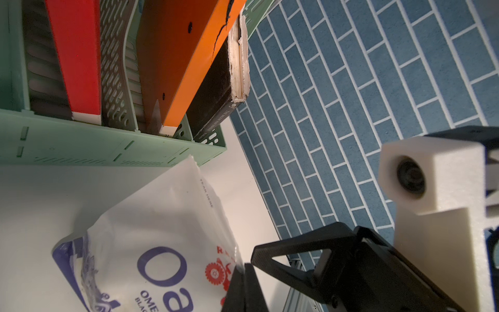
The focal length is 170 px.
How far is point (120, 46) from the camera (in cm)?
20.1
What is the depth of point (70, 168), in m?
0.21
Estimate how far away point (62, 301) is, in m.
0.17
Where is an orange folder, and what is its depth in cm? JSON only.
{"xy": [184, 29], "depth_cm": 15.7}
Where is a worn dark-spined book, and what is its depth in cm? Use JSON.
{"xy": [224, 89], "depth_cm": 18.4}
